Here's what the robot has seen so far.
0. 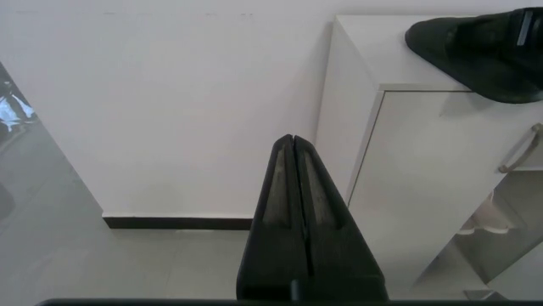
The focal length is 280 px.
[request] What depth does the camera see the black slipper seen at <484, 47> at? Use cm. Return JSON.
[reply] {"estimate_cm": 39.8}
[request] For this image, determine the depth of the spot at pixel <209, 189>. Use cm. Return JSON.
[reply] {"estimate_cm": 99.4}
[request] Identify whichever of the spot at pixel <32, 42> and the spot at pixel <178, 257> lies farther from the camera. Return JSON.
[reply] {"estimate": "spot at pixel <178, 257>"}
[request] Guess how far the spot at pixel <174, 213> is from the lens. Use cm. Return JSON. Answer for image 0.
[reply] {"estimate_cm": 108.8}
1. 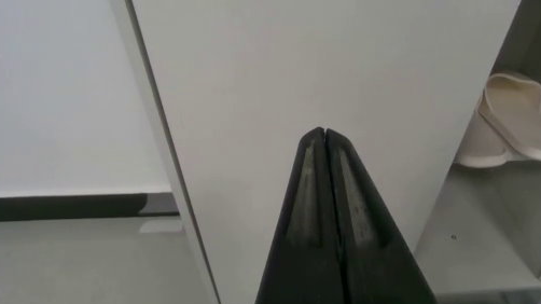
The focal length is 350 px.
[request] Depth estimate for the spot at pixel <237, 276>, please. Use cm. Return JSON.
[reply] {"estimate_cm": 45.1}
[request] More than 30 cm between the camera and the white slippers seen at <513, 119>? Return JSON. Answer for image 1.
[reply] {"estimate": true}
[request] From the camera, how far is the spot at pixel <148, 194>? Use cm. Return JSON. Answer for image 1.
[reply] {"estimate_cm": 83.8}
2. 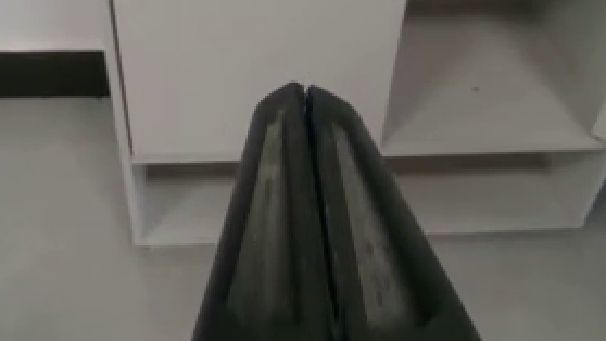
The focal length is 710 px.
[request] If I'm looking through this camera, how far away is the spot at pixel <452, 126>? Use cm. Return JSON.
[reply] {"estimate_cm": 84.6}
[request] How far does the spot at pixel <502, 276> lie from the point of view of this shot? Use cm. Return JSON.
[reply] {"estimate_cm": 87.2}
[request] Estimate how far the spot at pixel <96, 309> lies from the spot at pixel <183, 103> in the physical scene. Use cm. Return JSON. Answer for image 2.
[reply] {"estimate_cm": 27.1}
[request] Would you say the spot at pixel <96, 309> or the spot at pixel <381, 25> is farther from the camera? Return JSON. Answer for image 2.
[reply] {"estimate": "spot at pixel <96, 309>"}
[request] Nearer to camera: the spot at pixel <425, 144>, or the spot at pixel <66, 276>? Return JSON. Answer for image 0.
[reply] {"estimate": "spot at pixel <425, 144>"}
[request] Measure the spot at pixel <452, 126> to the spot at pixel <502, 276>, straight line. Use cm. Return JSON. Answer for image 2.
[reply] {"estimate_cm": 19.1}
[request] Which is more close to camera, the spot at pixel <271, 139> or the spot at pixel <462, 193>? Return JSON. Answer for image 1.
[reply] {"estimate": "spot at pixel <271, 139>"}
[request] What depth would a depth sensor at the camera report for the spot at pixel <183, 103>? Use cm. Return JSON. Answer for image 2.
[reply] {"estimate_cm": 69.3}
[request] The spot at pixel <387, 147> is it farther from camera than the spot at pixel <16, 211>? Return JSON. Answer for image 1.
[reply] {"estimate": false}
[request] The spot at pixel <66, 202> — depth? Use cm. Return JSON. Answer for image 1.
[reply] {"estimate_cm": 85.0}
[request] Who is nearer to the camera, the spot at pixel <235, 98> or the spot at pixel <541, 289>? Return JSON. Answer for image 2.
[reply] {"estimate": "spot at pixel <235, 98>"}
